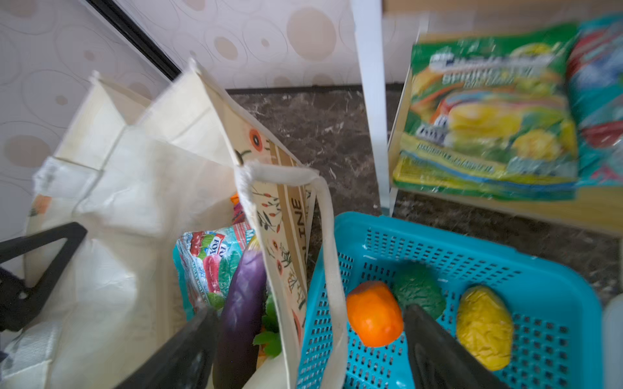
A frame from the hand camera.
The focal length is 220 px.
Operator: If a box is put right beside the yellow fruit seen at (483, 316) on its left-hand side in the picture, is it horizontally closer to the purple eggplant seen at (241, 315) than the yellow fruit seen at (483, 316) is?
Robot: Yes.
Operator: Suppose the image is mirrored so that its left and right trade places. Is the yellow fruit seen at (483, 316) then on the right or left side?
Robot: Left.
